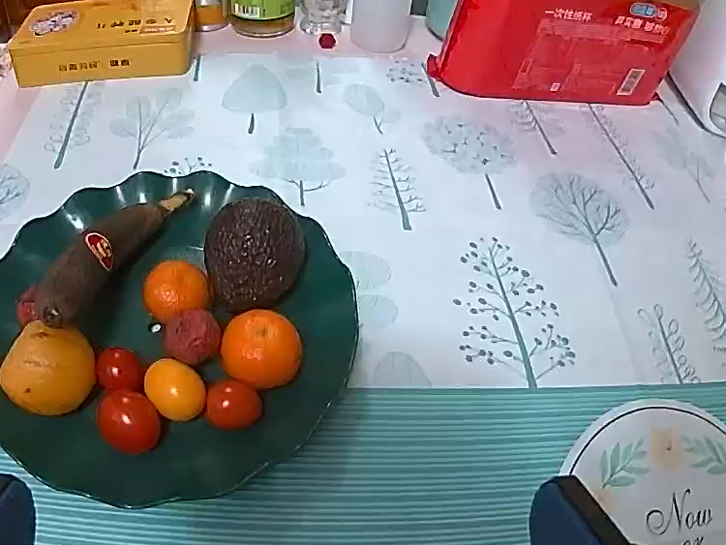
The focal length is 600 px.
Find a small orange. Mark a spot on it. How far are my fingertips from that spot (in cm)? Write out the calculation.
Where the fingertips would meet: pixel (274, 468), depth ≈ 13.1 cm
Small orange: pixel (175, 288), depth ≈ 33.8 cm
Forward = object depth − fingertip depth = 33.8 − 13.1 = 20.7 cm
Right of the fingertips ≈ -5.7 cm
Down from the fingertips ≈ -4.9 cm
Straight-line distance = √(forward² + right² + down²) = √(20.7² + (-5.7)² + (-4.9)²) = 22.0 cm
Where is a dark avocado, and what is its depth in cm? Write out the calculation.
Position in the image: (256, 253)
Opposite edges: (204, 263), (305, 240)
Size in pixels = √((305 − 204)² + (263 − 240)²) = 104 px
Physical size ≈ 6.2 cm
Distance = focal length × physical size / size in pixels = 600 × 6.2 / 104 = 35.8 cm
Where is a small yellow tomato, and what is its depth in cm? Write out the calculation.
Position in the image: (175, 390)
Opposite edges: (150, 365), (199, 414)
Size in pixels = √((199 − 150)² + (414 − 365)²) = 69 px
Physical size ≈ 3.7 cm
Distance = focal length × physical size / size in pixels = 600 × 3.7 / 69 = 32.2 cm
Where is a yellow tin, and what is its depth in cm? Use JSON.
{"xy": [105, 40], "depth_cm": 50.7}
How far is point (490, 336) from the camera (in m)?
0.373
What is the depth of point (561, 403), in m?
0.344
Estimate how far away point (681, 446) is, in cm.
32.4
